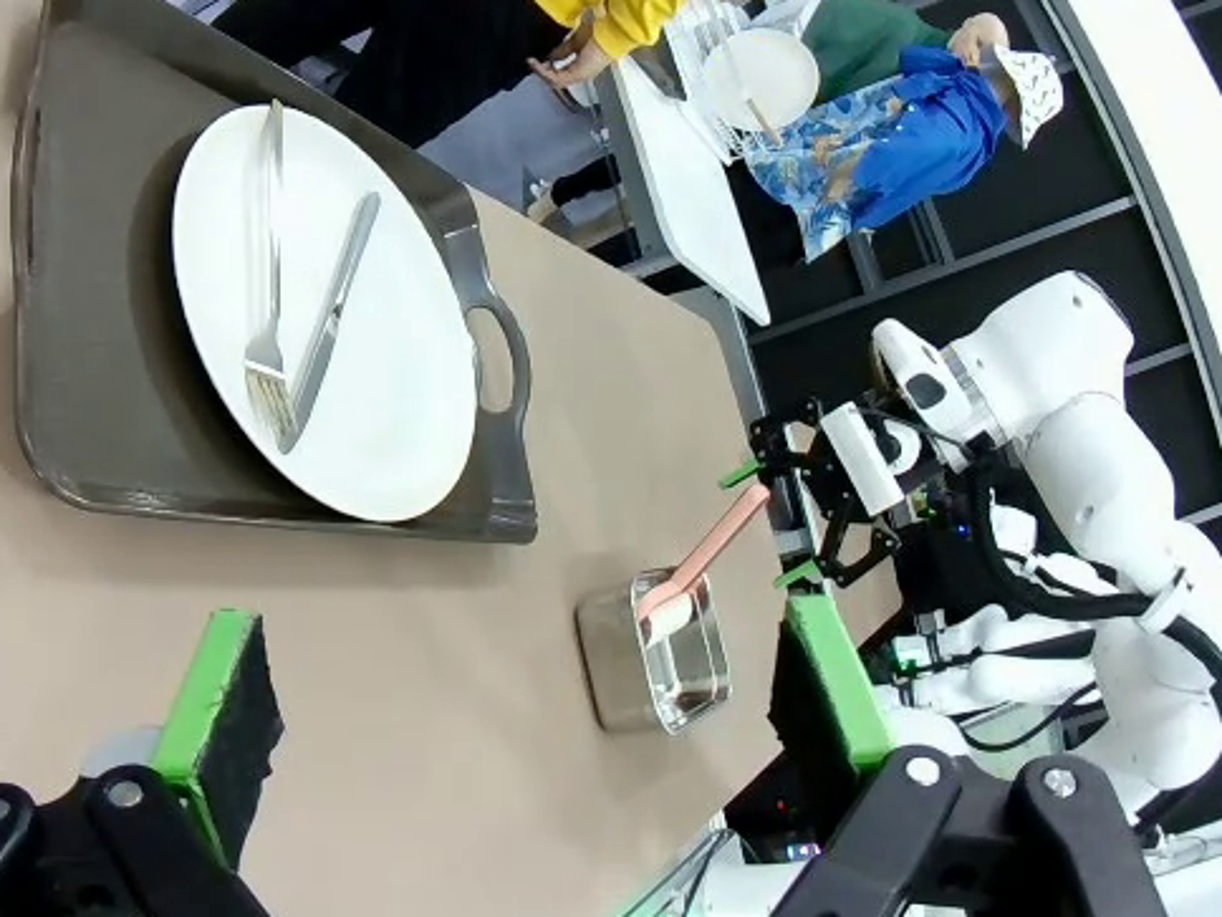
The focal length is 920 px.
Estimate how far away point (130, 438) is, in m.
0.39
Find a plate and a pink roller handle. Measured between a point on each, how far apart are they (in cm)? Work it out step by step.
Plate: pixel (387, 440), depth ≈ 53.1 cm
Pink roller handle: pixel (667, 592), depth ≈ 70.5 cm
Difference across the image ≈ 23.8 cm
Depth difference = 70.5 − 53.1 = 17.4 cm
Total distance = √(difference across the image² + depth difference²) = √(23.8² + 17.4²) = 29.5 cm
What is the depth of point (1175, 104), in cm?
332.9
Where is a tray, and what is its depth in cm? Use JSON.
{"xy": [127, 433], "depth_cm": 38.5}
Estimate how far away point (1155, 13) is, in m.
3.36
